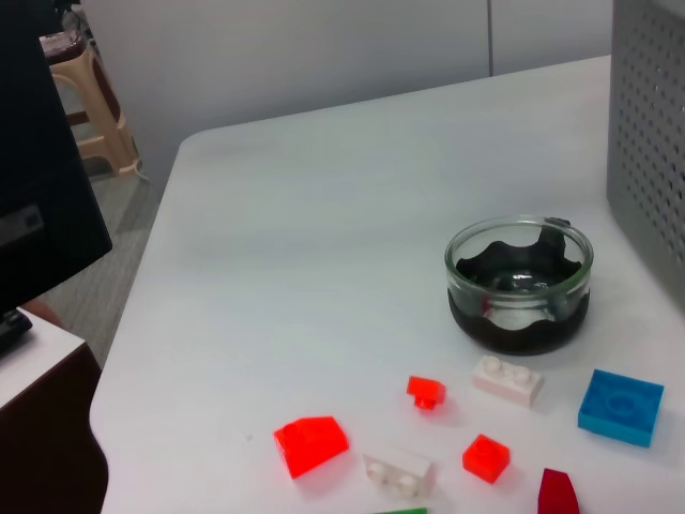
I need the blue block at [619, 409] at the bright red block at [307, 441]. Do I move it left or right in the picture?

Left.

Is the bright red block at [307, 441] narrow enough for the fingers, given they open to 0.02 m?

No.

